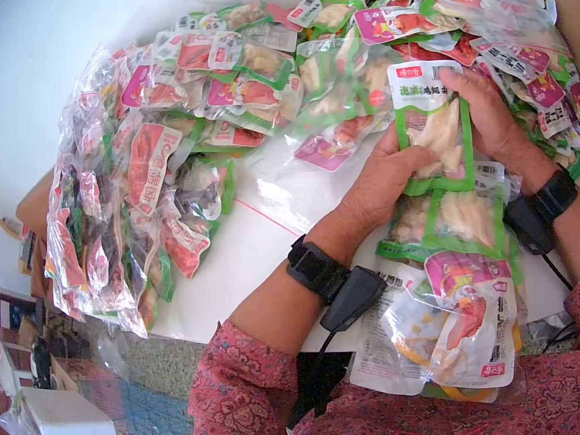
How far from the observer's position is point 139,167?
35.9 centimetres

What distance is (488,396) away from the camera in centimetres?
15.3

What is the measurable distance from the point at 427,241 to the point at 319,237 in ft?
0.328

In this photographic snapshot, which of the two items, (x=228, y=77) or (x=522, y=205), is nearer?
(x=522, y=205)

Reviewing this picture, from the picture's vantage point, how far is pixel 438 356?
175 millimetres

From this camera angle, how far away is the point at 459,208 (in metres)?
0.218

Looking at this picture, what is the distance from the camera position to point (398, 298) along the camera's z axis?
8.48 inches

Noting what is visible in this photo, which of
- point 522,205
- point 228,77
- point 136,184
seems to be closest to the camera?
point 522,205

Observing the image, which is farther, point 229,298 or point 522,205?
point 229,298

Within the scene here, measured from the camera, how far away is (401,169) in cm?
22.0

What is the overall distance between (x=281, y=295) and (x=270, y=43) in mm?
413

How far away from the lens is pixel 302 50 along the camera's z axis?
0.401m

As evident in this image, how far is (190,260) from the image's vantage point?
35.3cm

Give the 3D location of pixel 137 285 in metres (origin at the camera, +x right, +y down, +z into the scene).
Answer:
(-0.224, 0.095, 0.330)

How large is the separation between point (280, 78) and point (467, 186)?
29.3cm

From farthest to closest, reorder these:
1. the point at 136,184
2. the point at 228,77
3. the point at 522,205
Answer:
the point at 136,184 > the point at 228,77 > the point at 522,205

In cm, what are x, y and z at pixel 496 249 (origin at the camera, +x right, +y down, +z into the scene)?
(17.6, 2.8, 17.8)

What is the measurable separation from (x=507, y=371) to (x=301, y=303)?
204 millimetres

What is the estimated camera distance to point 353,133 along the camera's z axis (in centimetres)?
32.4

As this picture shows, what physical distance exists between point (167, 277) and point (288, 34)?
45.2 centimetres

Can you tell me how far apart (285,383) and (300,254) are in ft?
0.453

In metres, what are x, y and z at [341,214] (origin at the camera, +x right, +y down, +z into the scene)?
(0.049, -0.003, 0.251)
